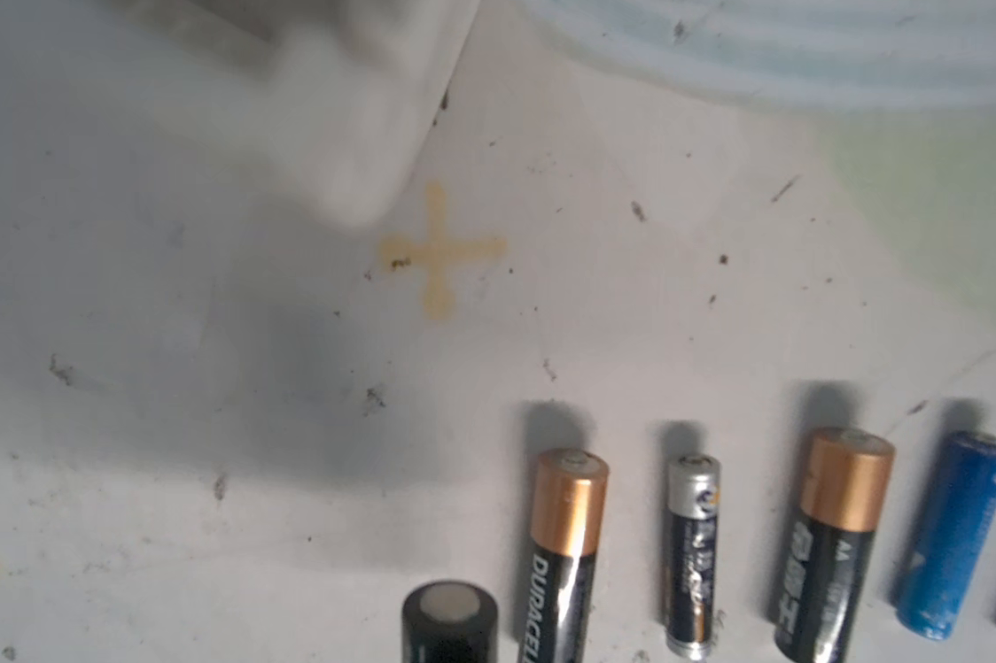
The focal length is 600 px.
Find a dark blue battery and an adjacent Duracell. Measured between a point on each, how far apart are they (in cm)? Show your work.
Dark blue battery: at (971, 475), depth ≈ 12.2 cm
Adjacent Duracell: at (569, 494), depth ≈ 11.4 cm
Gap in the image plane ≈ 8.4 cm
Depth gap = 12.2 − 11.4 = 0.8 cm
Total distance = √(gap in the image plane² + depth gap²) = √(8.4² + 0.8²) = 8.4 cm
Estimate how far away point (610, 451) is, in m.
0.125
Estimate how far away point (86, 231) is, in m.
0.109
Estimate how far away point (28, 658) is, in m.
0.132
